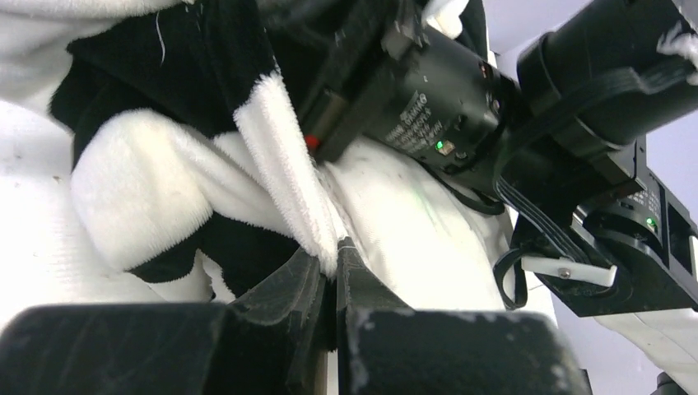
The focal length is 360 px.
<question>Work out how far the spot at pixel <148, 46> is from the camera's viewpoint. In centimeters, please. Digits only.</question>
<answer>15</answer>
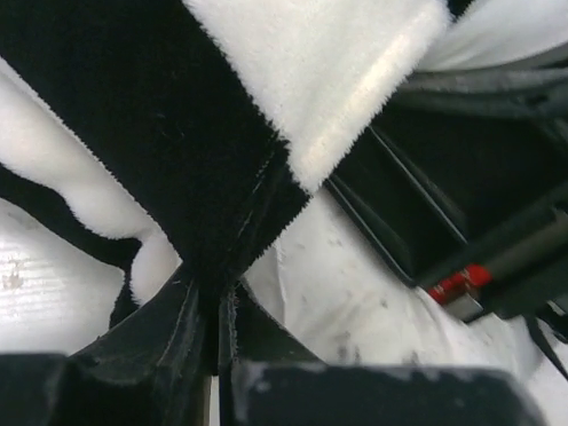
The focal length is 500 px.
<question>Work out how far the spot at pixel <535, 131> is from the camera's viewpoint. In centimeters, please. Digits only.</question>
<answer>15</answer>
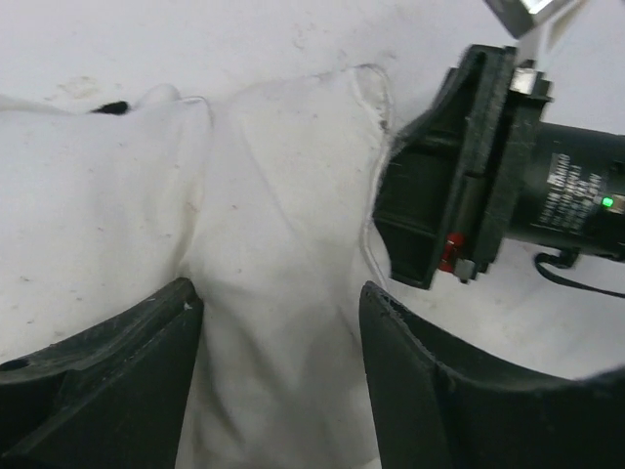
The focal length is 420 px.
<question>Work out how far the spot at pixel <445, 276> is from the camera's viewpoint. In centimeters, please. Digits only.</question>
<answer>34</answer>
